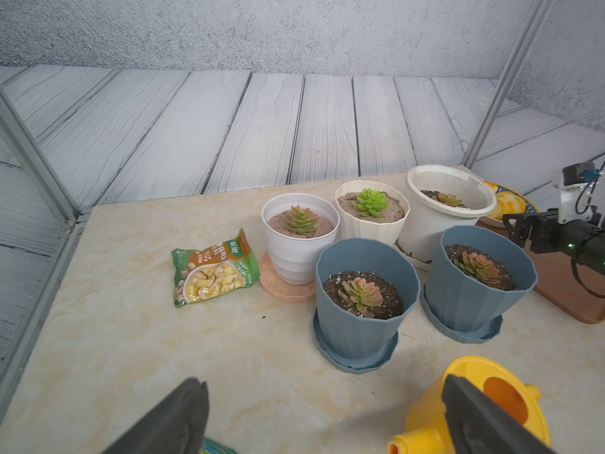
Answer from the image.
(1) Compare the depth of the point at x=322, y=434 and the point at x=53, y=96; which is closer to the camera?
Solution: The closer one is the point at x=322, y=434.
(2) Need depth of the point at x=258, y=104 from the camera.
Solution: Looks like 61.5 cm.
(3) Roughly how far is the point at x=371, y=166 from the point at x=322, y=434 in the actual scene?
Solution: Around 69.6 cm.
